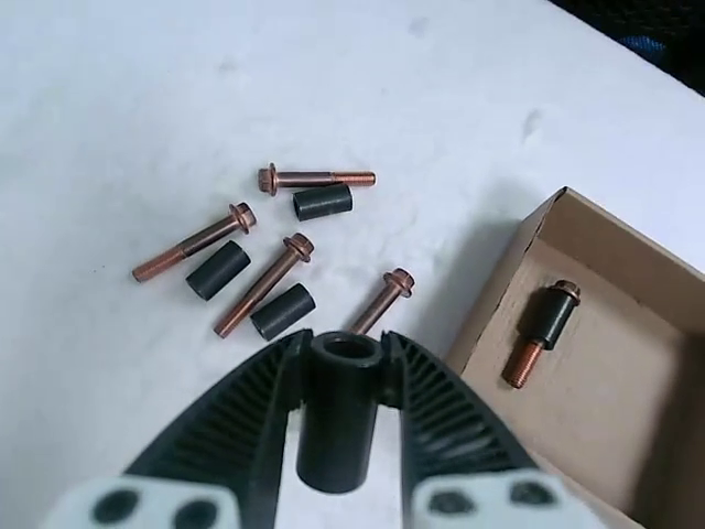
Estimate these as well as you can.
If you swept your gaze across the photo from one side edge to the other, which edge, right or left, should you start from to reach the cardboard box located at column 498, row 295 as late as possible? left
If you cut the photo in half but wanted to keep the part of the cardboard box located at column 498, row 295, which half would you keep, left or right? right
